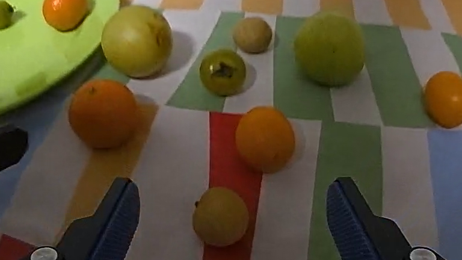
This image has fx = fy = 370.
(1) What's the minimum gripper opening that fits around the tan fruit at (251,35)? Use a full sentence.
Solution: The real width of the tan fruit at (251,35) is roughly 30 millimetres.
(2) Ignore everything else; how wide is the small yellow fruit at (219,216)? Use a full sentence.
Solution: The small yellow fruit at (219,216) measures 26 millimetres across.
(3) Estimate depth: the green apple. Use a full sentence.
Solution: The distance from the camera to the green apple is 227 millimetres.
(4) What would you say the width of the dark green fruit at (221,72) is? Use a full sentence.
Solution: The width of the dark green fruit at (221,72) is 30 millimetres.
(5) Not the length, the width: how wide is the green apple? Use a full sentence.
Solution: A gripper closing on the green apple needs an opening of about 48 millimetres.
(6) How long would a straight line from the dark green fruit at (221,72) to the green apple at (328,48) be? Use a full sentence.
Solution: The vector from the dark green fruit at (221,72) to the green apple has a length of 68 millimetres.
